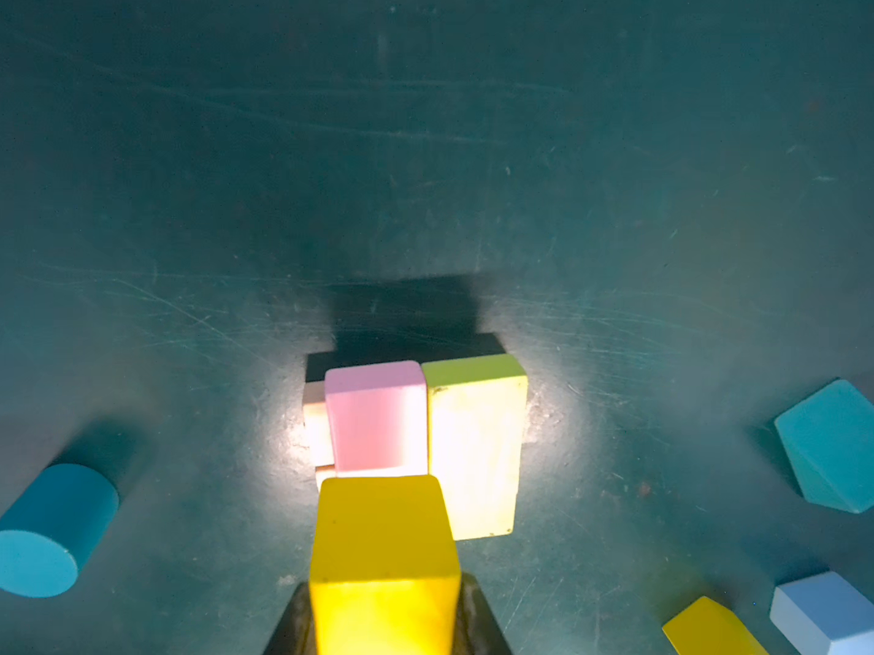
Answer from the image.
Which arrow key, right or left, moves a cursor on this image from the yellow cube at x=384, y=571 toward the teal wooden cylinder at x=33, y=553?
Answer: left
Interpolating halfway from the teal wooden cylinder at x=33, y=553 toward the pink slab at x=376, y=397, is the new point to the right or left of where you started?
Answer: right
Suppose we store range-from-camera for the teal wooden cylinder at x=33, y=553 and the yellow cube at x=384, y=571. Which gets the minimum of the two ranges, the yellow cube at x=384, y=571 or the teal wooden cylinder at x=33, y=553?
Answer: the yellow cube
